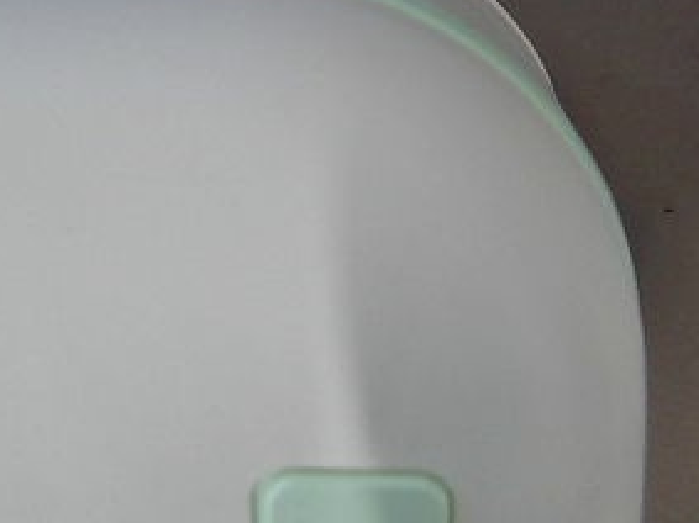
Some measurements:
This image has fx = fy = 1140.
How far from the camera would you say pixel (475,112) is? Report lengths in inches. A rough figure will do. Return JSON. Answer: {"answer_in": 6}
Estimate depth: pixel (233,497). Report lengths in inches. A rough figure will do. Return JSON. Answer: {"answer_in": 6}
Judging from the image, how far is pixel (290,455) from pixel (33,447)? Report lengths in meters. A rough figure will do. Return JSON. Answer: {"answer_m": 0.04}
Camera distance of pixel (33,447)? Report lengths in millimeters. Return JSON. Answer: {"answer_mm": 152}
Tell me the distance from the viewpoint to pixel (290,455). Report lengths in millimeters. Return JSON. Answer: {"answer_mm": 147}
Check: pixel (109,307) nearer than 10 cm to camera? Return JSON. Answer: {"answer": false}
